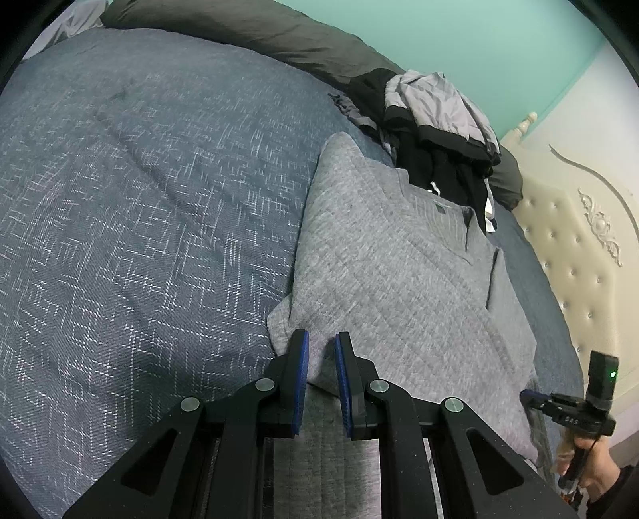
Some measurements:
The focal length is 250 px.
point 459,314 farther than point 190,169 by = 6 centimetres
nearer item, point 466,440 vs point 149,264 = Point 466,440
closer: point 397,402 or point 244,114 = Point 397,402
point 469,371 depth value = 18 centimetres
direct distance point 466,440–point 459,314 = 19 centimetres
distance between point 149,264 and point 397,402 = 13 centimetres
